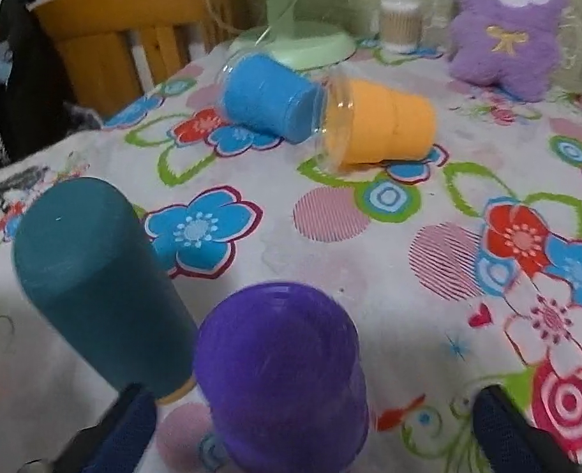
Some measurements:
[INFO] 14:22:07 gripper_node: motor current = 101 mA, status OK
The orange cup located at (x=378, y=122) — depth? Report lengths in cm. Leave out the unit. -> 25.9
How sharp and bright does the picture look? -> The picture is a bit soft and grainy, with fairly dim, muted indoor lighting.
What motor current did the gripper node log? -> The gripper node logged a motor current of 101 mA.
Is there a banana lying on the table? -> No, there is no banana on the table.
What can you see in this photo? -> I can see teal, purple, blue and orange cups, a purple plush-looking item, a pale green base, a flowery tablecloth and part of a wooden chair.
